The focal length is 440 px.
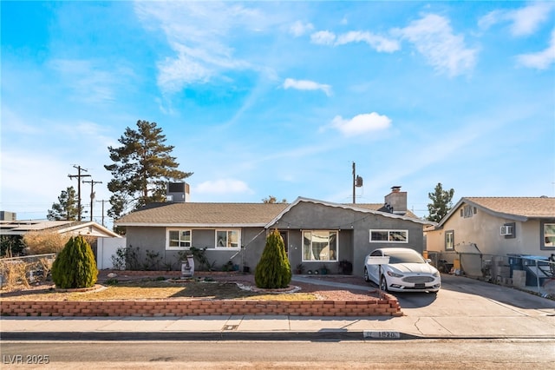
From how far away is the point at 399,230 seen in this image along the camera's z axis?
19.3 meters

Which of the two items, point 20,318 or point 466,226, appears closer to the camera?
point 20,318

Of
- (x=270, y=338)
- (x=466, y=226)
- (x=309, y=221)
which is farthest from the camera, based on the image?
(x=466, y=226)

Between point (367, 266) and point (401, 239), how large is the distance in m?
3.06

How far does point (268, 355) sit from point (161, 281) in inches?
407

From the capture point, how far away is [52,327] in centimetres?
988

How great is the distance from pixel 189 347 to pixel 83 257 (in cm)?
746

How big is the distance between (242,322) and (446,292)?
803cm

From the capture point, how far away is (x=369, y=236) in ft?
63.6

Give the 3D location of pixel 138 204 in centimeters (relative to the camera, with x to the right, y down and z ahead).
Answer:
(-1205, 169, 3800)

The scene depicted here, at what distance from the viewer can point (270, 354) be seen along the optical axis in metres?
7.83

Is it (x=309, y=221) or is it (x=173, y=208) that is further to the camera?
(x=173, y=208)

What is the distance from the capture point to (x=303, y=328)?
9.62 meters

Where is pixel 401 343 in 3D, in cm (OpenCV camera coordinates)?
(248, 317, 880)

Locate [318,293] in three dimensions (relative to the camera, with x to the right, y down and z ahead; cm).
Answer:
(129, 337, 1370)

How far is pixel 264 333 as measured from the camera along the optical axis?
9305 mm

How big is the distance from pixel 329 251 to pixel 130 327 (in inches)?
472

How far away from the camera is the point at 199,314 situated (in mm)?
11023

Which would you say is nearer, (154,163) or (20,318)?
(20,318)

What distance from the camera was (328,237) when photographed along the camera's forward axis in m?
20.5

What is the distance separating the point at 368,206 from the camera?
25297 millimetres

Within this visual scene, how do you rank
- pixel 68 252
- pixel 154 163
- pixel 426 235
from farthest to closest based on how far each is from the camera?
pixel 154 163, pixel 426 235, pixel 68 252

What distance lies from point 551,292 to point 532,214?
538cm
